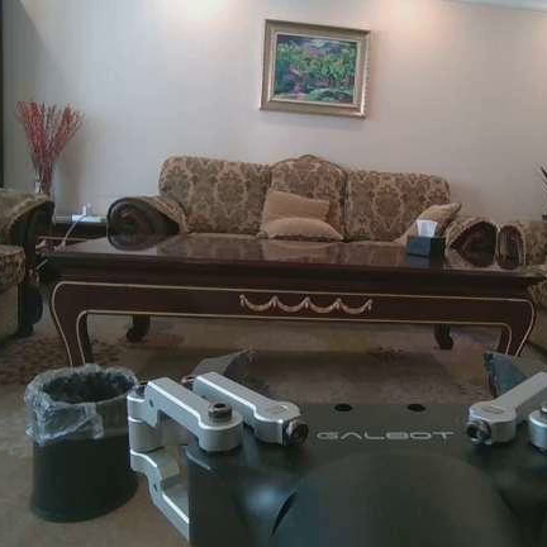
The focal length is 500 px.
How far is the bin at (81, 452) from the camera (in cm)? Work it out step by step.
Physical size ~ 34.7 cm
Endpoints: (81, 367), (81, 519)
Apparent size = 519 - 367 = 152 px
Depth = focal length * physical size / apparent size = 500 * 34.7 / 152 = 114.1 cm
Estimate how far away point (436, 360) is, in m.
2.370
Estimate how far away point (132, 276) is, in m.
1.638
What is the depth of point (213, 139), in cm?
371.1
